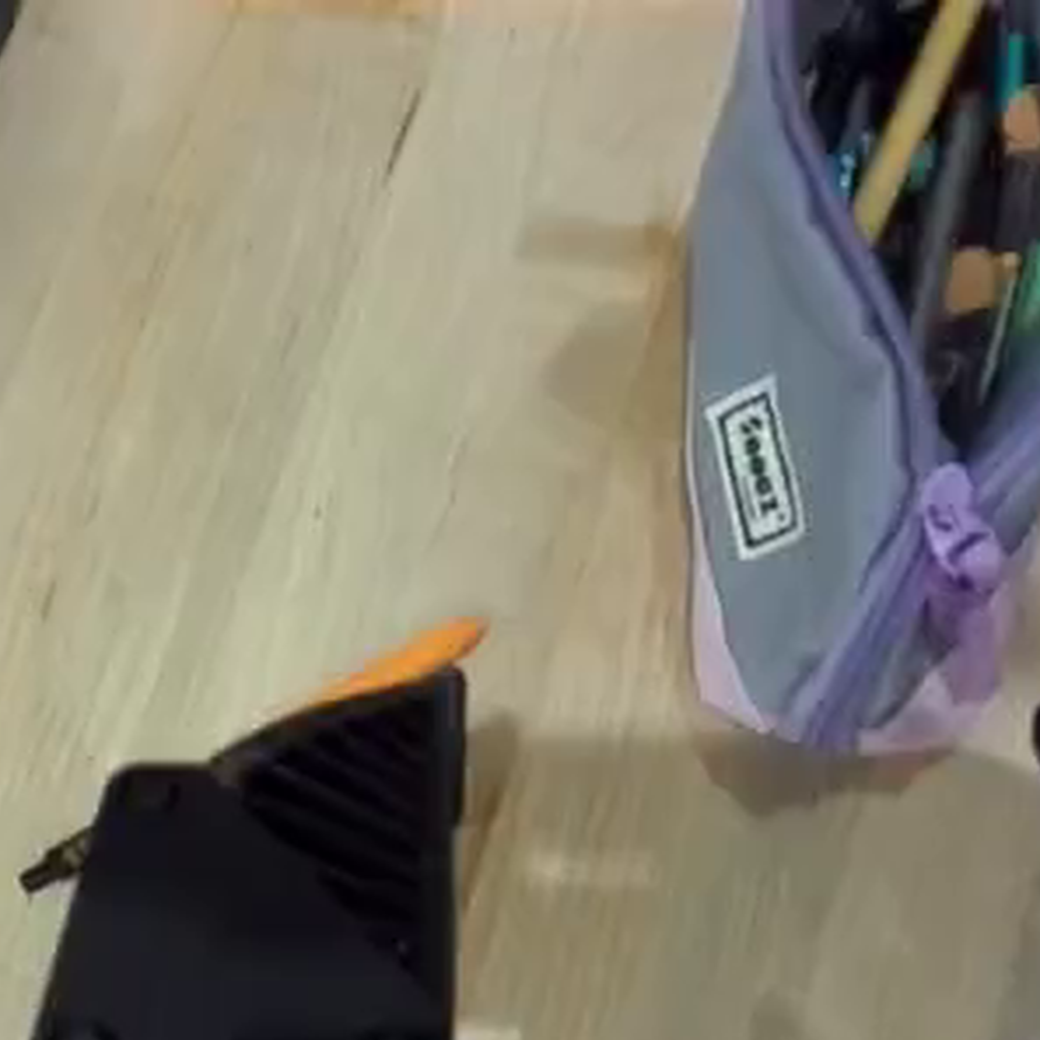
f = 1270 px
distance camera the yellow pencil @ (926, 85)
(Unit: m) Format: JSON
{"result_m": 0.327}
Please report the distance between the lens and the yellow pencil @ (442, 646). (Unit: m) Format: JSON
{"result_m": 0.353}
